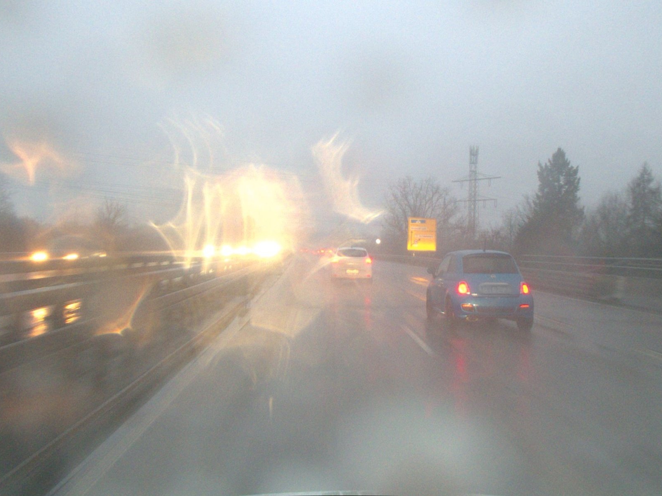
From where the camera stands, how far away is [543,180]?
38.3ft

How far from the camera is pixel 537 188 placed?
1168 cm

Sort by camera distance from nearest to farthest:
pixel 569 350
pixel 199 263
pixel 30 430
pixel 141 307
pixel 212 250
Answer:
pixel 30 430
pixel 141 307
pixel 569 350
pixel 199 263
pixel 212 250

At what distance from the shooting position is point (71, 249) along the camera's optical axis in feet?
100

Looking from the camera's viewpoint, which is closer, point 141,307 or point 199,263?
point 141,307

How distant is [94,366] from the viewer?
7.72 m

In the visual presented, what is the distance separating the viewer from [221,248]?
171 feet

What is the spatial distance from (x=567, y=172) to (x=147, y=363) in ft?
25.3

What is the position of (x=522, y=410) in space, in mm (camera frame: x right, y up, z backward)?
(3294, -2660, -11446)

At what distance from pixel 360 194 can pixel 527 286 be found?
59.8 meters

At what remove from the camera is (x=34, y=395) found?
20.1ft

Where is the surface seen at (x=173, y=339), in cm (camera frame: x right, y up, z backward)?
(-240, -132, -1022)

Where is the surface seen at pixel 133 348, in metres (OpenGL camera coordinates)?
(-2.74, -1.33, -9.31)

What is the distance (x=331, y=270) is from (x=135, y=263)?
39.5 feet

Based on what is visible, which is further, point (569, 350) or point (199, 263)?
point (199, 263)

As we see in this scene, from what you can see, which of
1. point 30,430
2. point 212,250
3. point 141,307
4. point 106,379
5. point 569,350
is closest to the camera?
point 30,430

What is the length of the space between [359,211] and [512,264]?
59.8 metres

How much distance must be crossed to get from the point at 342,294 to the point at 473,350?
14.6 metres

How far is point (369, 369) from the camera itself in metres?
8.38

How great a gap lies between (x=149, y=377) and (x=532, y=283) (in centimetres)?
705

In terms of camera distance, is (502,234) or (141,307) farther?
(502,234)

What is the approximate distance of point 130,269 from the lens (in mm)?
14695

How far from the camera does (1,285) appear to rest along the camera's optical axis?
9.49 meters
